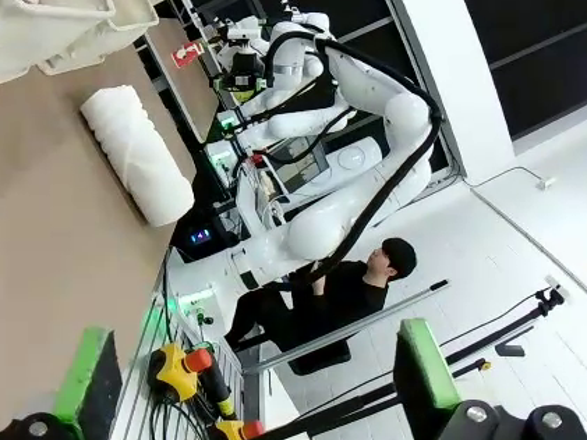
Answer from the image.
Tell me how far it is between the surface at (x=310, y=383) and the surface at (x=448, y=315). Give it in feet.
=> 3.6 feet
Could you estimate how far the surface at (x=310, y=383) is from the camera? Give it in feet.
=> 10.1 feet
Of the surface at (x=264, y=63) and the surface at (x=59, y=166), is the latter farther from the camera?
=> nope
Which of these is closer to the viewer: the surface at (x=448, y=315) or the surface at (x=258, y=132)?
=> the surface at (x=258, y=132)
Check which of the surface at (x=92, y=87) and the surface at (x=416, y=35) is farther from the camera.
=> the surface at (x=416, y=35)
